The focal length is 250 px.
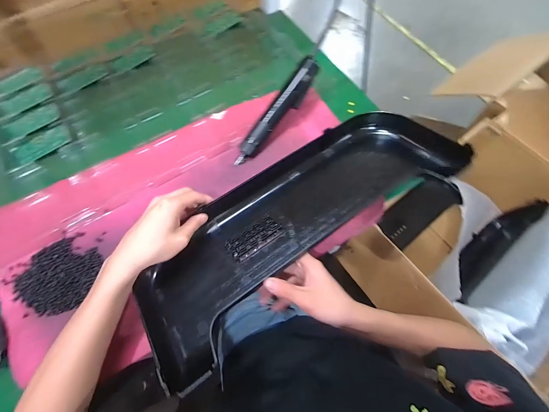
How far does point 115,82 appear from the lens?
553 millimetres

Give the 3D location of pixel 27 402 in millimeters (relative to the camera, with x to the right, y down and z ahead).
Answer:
(-253, 201, 260)

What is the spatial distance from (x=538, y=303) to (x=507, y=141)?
471mm

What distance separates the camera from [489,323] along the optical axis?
0.59 meters

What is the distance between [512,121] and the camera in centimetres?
85.5

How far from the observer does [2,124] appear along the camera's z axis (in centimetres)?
51.5

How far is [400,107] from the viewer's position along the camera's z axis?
150.0 centimetres

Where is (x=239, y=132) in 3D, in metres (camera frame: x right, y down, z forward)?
(-0.065, -0.139, 0.479)

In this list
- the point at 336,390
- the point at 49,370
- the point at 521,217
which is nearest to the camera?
the point at 49,370

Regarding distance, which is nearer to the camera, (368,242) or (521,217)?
(368,242)

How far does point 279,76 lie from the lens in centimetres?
55.0

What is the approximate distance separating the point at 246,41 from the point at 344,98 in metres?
0.27

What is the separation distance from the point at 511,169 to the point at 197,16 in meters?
1.05

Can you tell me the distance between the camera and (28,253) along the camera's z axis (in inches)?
15.81

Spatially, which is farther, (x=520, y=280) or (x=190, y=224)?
(x=520, y=280)

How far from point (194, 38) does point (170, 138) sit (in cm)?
29.7

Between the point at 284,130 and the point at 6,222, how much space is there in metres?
0.48

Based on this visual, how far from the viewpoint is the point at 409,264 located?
0.64 m

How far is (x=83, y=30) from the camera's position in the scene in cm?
84.4

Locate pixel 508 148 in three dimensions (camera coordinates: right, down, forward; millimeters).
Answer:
(738, -181, 803)

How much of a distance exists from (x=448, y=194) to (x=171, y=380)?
3.235 feet

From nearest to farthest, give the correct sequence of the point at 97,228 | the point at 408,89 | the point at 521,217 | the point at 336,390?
the point at 336,390 → the point at 97,228 → the point at 521,217 → the point at 408,89
